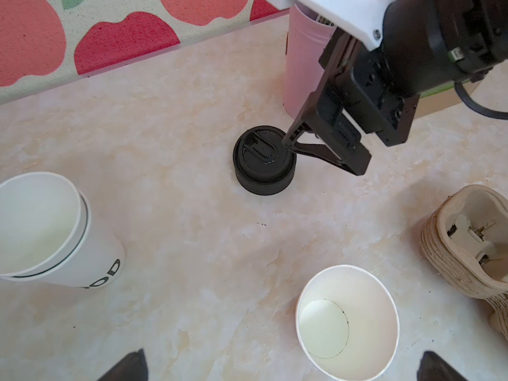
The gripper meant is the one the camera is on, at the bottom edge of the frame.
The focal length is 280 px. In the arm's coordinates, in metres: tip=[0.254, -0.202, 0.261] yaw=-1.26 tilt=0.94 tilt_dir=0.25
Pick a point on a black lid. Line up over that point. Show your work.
Black lid: pixel (263, 160)
Spot straight below the gripper: (265, 357)
Gap right in the image ≈ -0.007 m
Gap up in the image ≈ 0.230 m
Image right, in the arm's axes = (cos(yaw), sin(yaw)) = (cos(-1.26), sin(-1.26)) = (0.306, -0.952)
Image up, in the arm's axes = (-sin(yaw), cos(yaw)) = (0.952, 0.306)
Move = gap right × image right + gap up × image up = -0.007 × (0.306, -0.952) + 0.230 × (0.952, 0.306) = (0.217, 0.077) m
New position = tip + move = (0.254, -0.202) + (0.217, 0.077) = (0.471, -0.125) m
Distance to move = √(0.217² + 0.077²) = 0.230 m
Lined up already (within 0.02 m)? 0.230 ≥ 0.02, so no
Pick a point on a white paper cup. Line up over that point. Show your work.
White paper cup: pixel (347, 316)
Spot straight below the gripper: (265, 357)
Gap right in the image ≈ 0.097 m
Gap up in the image ≈ 0.040 m
Image right, in the arm's axes = (cos(yaw), sin(yaw)) = (cos(-1.26), sin(-1.26)) = (0.306, -0.952)
Image up, in the arm's axes = (-sin(yaw), cos(yaw)) = (0.952, 0.306)
Move = gap right × image right + gap up × image up = 0.097 × (0.306, -0.952) + 0.040 × (0.952, 0.306) = (0.068, -0.080) m
New position = tip + move = (0.254, -0.202) + (0.068, -0.080) = (0.322, -0.282) m
Distance to move = √(0.068² + (-0.080)²) = 0.105 m
Lined up already (within 0.02 m)? 0.105 ≥ 0.02, so no
